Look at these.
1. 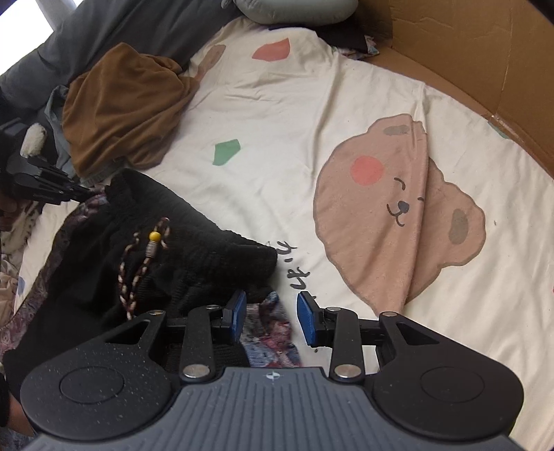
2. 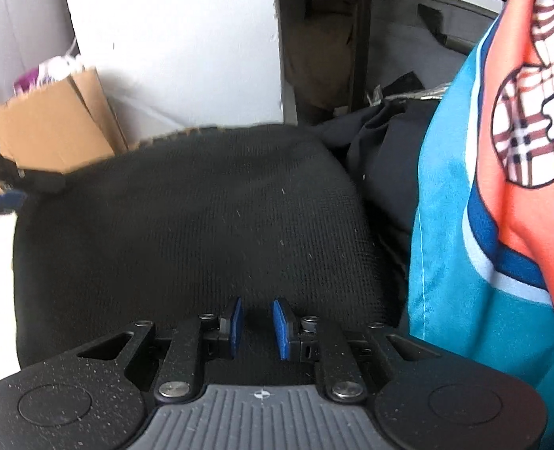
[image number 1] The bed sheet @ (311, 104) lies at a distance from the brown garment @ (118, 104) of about 33 centimetres.
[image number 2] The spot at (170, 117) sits 32 centimetres from the camera.
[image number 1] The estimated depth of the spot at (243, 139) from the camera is 33 centimetres.
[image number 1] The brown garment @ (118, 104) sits 35 centimetres from the camera.
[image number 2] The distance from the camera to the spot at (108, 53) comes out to 26 centimetres.
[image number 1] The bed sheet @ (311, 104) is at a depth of 32 centimetres.
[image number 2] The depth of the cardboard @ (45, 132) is 29 centimetres.
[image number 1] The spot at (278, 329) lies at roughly 19 centimetres from the camera.
